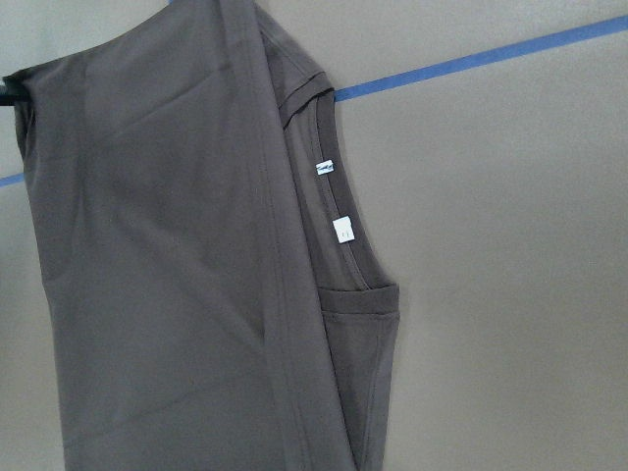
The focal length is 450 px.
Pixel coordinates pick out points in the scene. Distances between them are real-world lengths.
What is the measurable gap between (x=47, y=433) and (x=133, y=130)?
1.028ft

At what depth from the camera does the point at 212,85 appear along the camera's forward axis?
42.2cm

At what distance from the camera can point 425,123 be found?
33.8cm

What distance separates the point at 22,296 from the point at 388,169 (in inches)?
16.41

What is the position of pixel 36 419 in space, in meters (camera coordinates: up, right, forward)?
(-0.187, -0.281, 0.455)

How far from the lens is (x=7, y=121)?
54.3 centimetres

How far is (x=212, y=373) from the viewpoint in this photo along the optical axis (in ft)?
1.256

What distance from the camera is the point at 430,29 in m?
0.345

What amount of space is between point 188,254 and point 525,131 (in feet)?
0.948

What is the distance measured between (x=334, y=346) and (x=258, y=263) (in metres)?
0.093

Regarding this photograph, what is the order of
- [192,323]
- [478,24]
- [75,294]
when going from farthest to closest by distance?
[75,294], [192,323], [478,24]

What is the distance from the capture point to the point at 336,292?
0.346 meters

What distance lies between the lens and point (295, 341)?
35.5 centimetres

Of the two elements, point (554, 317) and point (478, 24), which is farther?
point (478, 24)

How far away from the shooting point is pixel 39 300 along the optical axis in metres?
0.478

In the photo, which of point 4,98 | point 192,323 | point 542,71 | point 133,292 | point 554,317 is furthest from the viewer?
point 4,98

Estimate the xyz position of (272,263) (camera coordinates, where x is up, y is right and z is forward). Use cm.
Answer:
(-2.4, -3.5, 37.1)

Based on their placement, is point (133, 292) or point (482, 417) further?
point (133, 292)

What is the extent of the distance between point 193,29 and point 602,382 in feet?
1.452

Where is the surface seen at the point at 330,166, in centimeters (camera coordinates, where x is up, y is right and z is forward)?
(5.4, 1.2, 36.1)

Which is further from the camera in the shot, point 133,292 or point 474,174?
point 133,292

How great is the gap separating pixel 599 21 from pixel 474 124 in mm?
100

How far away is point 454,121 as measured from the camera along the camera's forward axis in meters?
0.329
